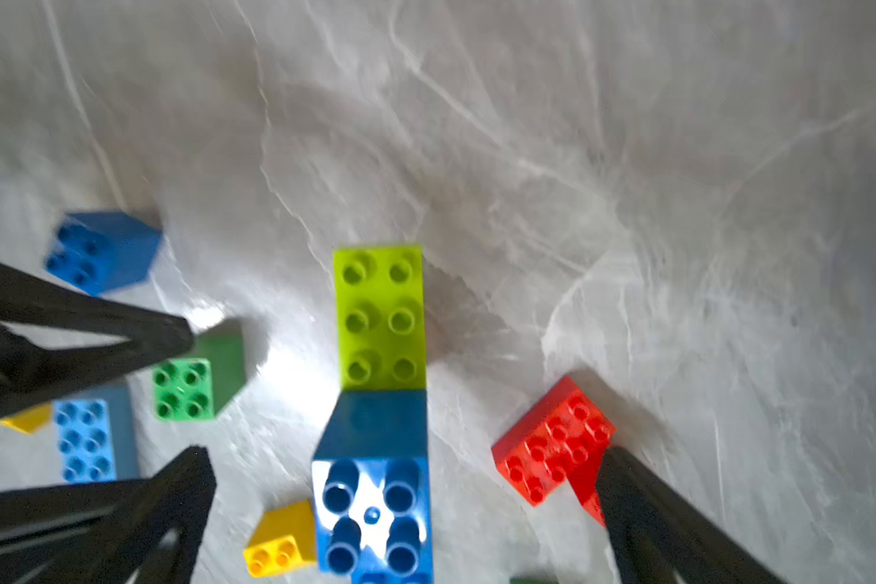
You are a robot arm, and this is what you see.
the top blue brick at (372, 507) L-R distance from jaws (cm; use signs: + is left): 1
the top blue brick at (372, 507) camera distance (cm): 11
